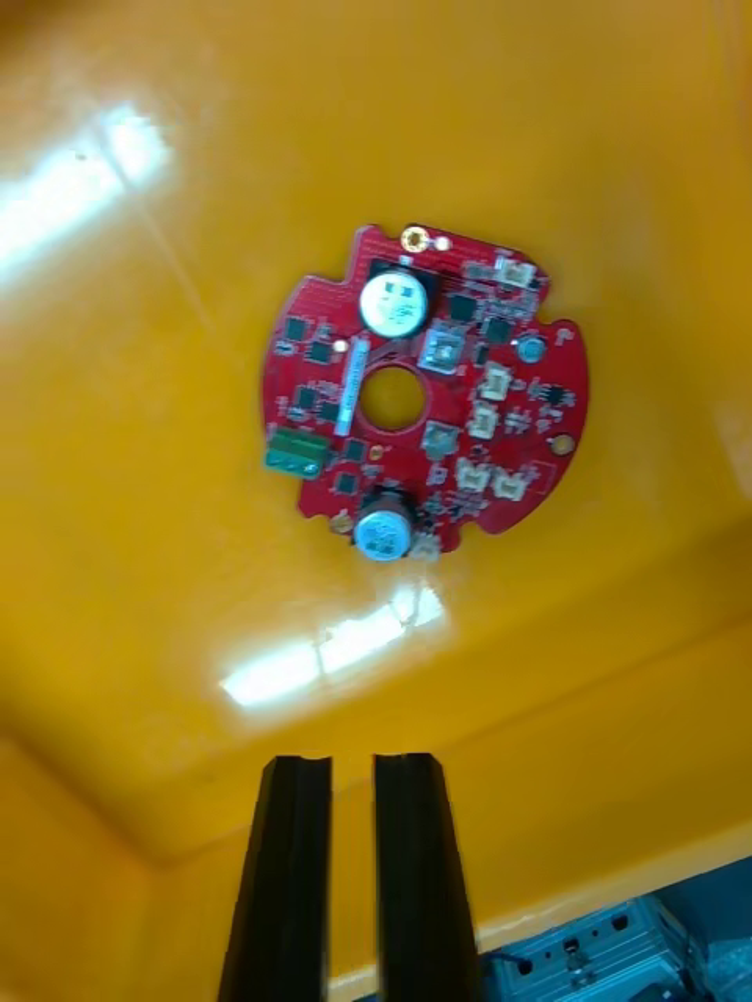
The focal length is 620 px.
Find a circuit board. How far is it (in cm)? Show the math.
Pixel: (502, 409)
Edges: (426, 227), (426, 558)
Size in the image = 558 - 227 = 331 px
True size ≈ 9.4 cm
Depth = focal length × true size / size in the image = 620 × 9.4 / 331 = 17.6 cm
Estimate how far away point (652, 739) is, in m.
0.210
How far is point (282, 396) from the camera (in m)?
0.176
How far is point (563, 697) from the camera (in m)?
0.237
